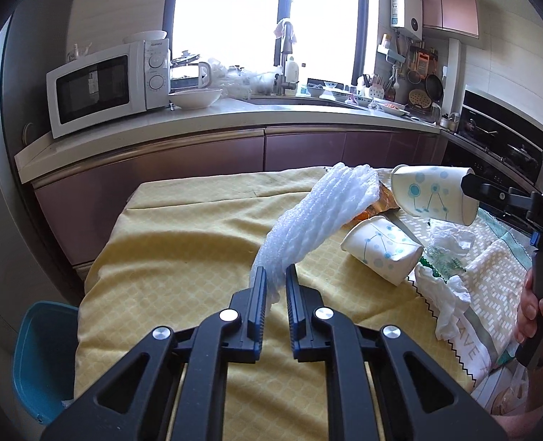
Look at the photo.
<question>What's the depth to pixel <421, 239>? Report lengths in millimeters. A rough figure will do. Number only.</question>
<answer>287</answer>
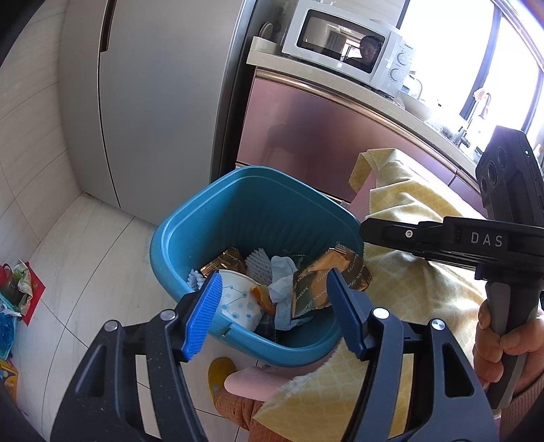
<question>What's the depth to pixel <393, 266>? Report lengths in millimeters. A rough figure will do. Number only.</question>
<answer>153</answer>
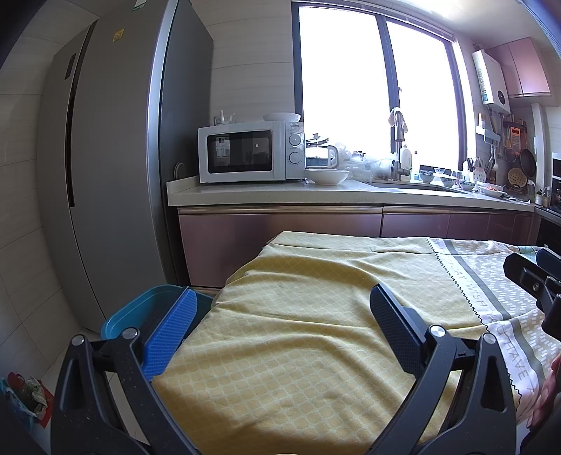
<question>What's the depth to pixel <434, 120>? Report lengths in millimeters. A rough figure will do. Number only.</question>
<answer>1223</answer>
